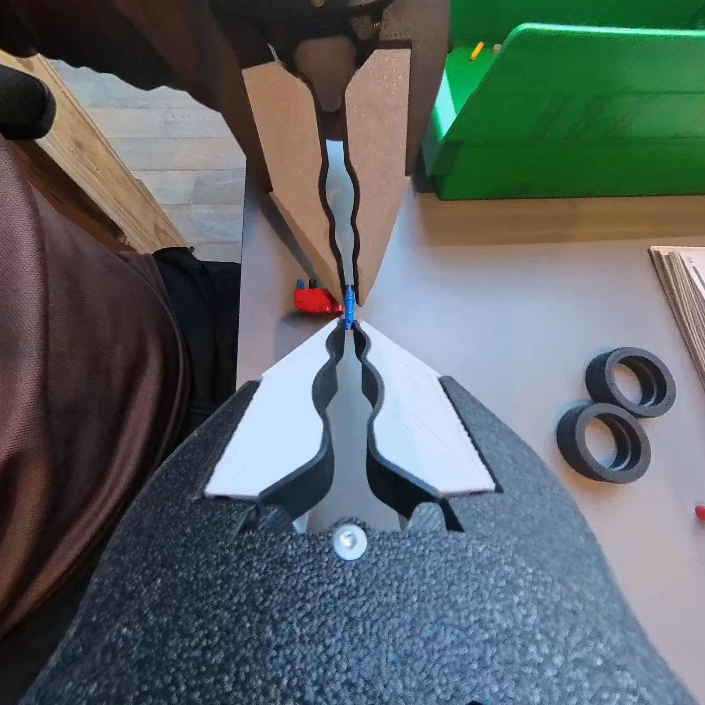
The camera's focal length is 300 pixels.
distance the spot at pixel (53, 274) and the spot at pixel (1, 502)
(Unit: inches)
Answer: Estimated: 4.7 in.
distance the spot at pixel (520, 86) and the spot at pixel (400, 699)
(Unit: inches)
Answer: Estimated: 8.6 in.
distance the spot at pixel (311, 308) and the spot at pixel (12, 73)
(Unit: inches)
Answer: Estimated: 14.7 in.
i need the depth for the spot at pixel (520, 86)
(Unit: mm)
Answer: About 145 mm.
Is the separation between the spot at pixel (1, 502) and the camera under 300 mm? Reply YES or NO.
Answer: YES
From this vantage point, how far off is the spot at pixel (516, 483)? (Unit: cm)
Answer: That's 6.5 cm.
